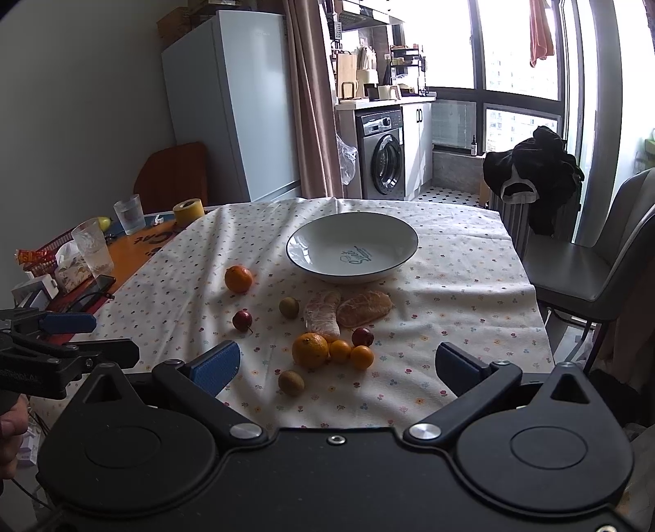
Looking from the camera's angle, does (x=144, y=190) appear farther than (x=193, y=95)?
Yes

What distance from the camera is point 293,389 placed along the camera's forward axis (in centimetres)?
28.6

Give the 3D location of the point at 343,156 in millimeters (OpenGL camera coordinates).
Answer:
(39, 648, -1670)

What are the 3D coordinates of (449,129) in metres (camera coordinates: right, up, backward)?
(1.117, 1.387, -2.645)

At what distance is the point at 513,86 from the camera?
79.03 inches

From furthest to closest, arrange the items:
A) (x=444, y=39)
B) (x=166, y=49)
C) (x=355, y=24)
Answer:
(x=444, y=39)
(x=355, y=24)
(x=166, y=49)

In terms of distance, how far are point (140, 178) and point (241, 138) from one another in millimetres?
607

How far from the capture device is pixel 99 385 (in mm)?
64

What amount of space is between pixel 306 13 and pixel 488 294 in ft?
4.806

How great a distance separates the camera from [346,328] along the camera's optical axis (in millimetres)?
370

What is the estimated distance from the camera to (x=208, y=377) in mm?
101

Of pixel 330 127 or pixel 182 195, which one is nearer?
pixel 182 195

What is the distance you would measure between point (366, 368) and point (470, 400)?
0.250m

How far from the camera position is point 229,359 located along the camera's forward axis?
12.0 cm

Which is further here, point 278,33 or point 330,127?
point 330,127

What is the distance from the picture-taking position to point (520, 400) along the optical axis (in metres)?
0.075

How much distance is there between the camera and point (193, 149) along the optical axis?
1.208m

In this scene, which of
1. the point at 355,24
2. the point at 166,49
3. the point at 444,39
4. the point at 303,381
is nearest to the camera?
the point at 303,381

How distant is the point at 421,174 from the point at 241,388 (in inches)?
106.26

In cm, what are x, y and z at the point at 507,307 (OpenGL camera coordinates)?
(22.8, -5.1, -36.0)

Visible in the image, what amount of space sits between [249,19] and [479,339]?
138.2 centimetres

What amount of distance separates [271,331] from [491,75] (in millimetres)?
2888

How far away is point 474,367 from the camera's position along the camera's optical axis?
0.100 m
